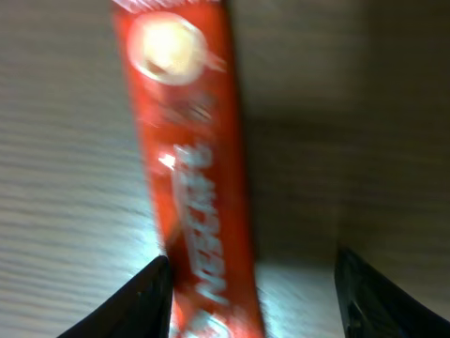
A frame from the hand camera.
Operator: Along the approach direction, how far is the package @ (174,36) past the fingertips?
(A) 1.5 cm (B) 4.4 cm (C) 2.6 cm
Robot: A
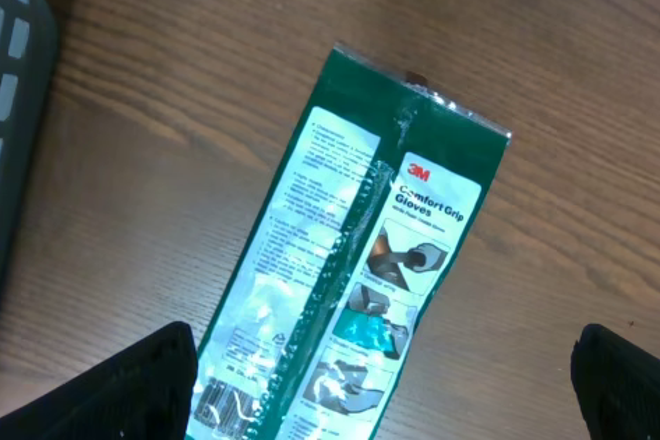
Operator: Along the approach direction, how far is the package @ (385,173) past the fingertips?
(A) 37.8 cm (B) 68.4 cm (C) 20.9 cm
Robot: C
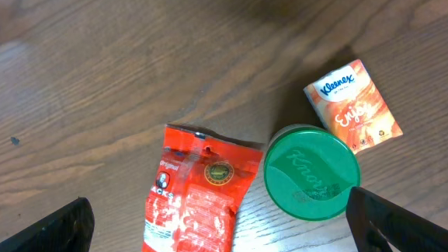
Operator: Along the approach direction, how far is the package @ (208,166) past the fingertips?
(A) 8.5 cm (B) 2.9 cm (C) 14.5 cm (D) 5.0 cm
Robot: C
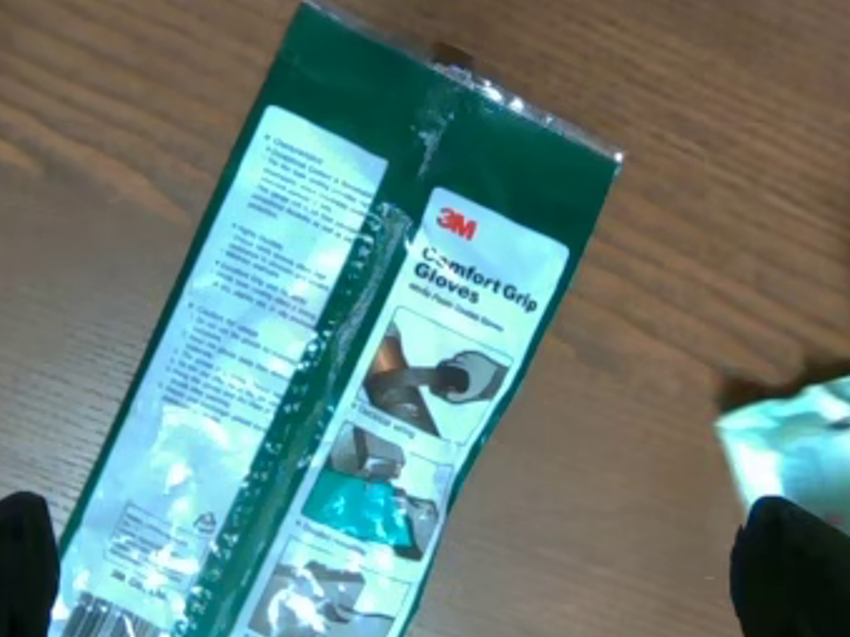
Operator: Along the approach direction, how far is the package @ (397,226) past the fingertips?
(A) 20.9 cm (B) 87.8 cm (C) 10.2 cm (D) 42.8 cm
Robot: A
